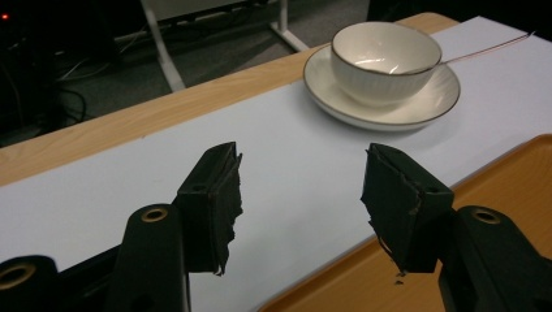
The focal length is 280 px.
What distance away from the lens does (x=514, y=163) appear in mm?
278

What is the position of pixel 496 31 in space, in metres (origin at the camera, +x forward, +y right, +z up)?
(0.470, 0.369, 0.209)

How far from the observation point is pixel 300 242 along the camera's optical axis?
0.775 ft

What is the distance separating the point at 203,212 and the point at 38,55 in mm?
1871

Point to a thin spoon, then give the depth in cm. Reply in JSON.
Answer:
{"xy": [486, 51], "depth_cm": 43.0}

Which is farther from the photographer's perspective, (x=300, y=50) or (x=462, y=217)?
(x=300, y=50)

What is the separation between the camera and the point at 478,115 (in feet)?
1.10

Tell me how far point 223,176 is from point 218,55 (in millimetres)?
1748

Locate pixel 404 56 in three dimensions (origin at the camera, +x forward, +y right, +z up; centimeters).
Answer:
(33.5, 15.3, 11.9)

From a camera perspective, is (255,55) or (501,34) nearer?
(501,34)

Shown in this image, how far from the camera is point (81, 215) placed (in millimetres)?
262

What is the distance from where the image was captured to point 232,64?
161.8 centimetres

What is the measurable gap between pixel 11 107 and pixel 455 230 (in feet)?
4.77

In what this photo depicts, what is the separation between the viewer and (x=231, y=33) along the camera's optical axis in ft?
6.16

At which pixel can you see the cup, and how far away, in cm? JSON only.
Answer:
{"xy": [386, 60], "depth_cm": 34.9}

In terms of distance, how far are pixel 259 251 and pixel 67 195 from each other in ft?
0.66

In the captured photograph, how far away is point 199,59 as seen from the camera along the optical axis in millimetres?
1667

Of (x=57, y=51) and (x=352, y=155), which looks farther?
(x=57, y=51)

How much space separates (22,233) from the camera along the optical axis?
9.88 inches
